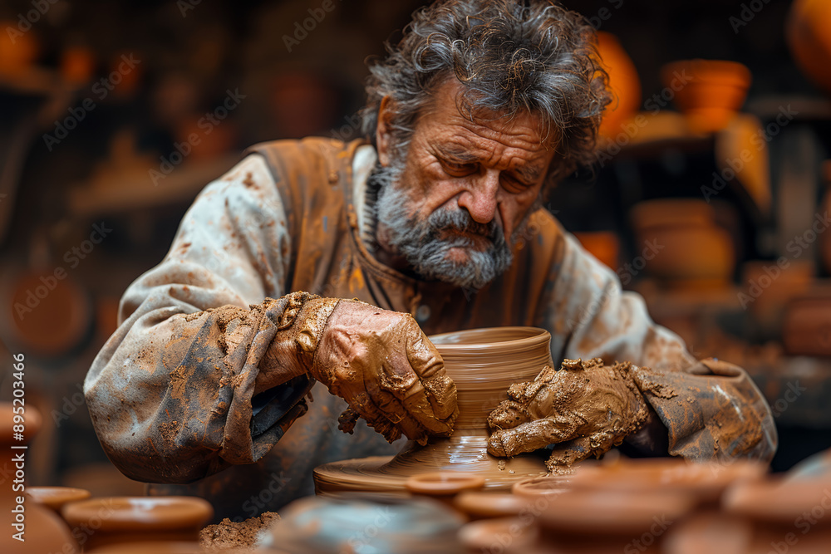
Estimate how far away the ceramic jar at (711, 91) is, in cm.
280.4
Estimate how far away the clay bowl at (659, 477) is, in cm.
130.7
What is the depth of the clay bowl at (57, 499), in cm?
151.5
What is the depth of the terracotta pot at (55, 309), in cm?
354.6
